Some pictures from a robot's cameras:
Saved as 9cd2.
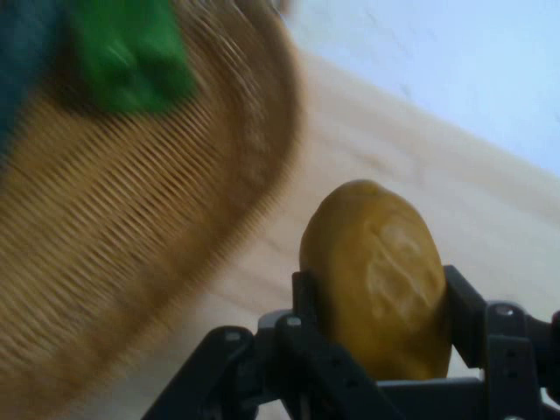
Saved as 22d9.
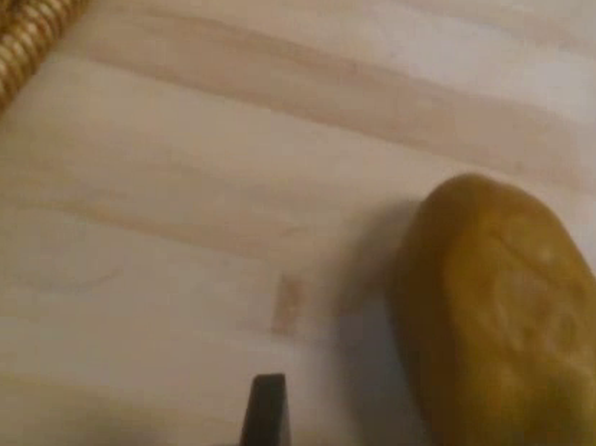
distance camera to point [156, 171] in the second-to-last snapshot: 34.6 cm
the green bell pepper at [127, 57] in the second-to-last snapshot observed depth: 31.0 cm
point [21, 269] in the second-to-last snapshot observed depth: 30.9 cm
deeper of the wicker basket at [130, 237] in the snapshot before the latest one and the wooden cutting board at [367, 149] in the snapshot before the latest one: The wooden cutting board
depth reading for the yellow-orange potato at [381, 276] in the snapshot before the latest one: 15.8 cm
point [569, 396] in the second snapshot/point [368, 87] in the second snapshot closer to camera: Point [569, 396] in the second snapshot
